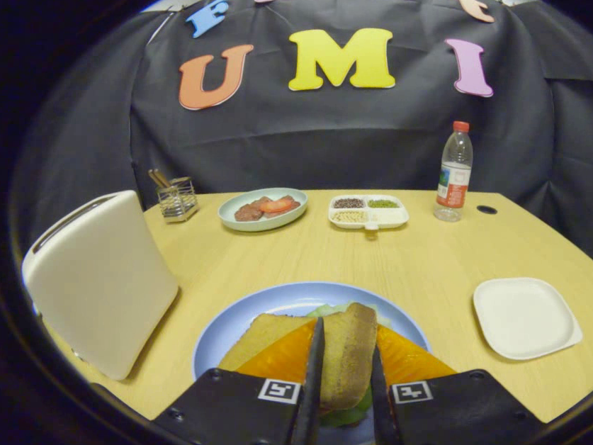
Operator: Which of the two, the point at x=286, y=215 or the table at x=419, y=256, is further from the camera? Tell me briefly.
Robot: Farther: the point at x=286, y=215
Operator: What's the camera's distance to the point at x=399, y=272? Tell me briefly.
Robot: 28.7 centimeters from the camera.
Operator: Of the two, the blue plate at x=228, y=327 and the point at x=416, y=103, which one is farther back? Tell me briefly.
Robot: That would be the point at x=416, y=103.
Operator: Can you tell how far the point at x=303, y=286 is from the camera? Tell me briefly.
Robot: It's roughly 25.0 centimeters from the lens.
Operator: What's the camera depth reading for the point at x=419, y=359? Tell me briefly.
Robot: It's about 7.6 centimeters away.
